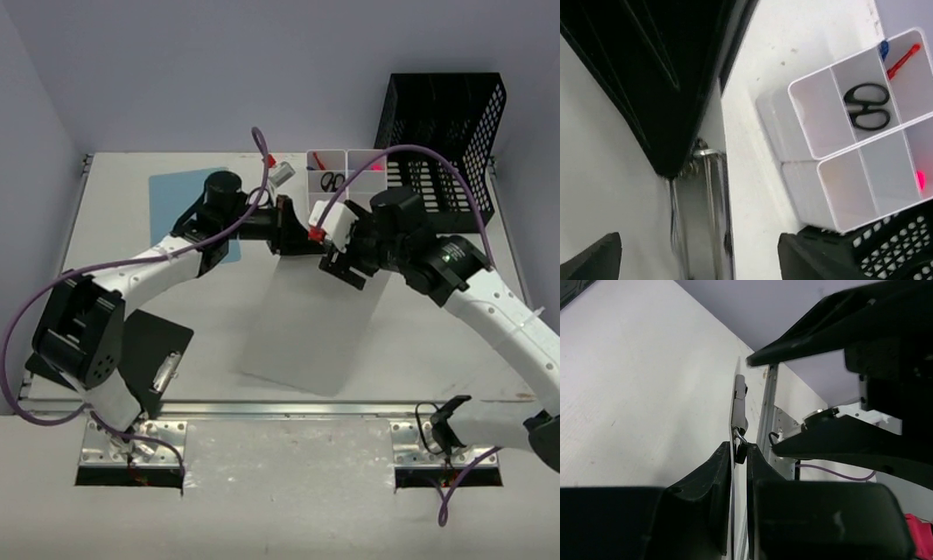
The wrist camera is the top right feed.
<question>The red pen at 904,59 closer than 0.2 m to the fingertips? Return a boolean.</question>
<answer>False</answer>
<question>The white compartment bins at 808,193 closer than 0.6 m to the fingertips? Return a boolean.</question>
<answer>True</answer>
